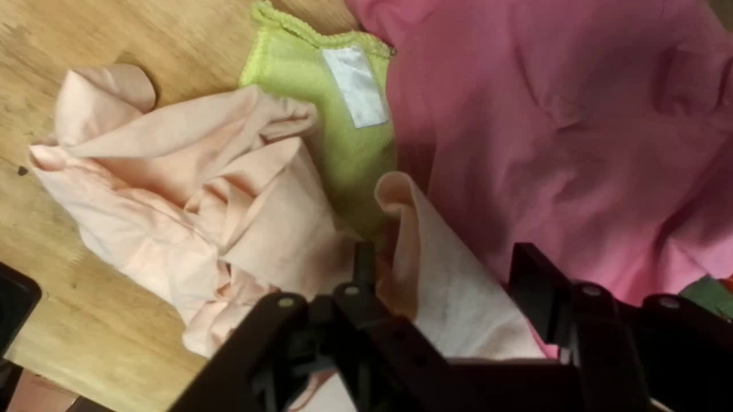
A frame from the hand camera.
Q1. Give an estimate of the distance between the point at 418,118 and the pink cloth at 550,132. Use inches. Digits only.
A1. 2.3

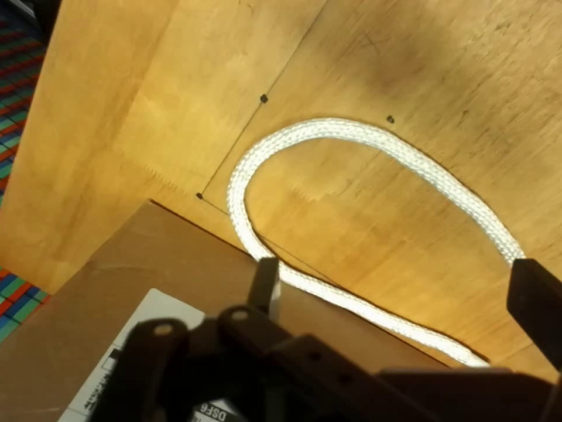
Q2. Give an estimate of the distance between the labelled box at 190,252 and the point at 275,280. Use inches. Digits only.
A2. 8.8

